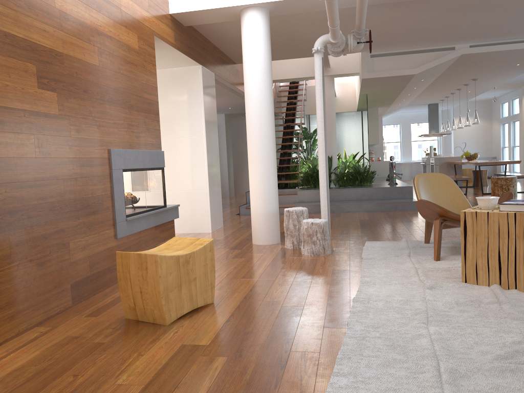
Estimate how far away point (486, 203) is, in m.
3.15
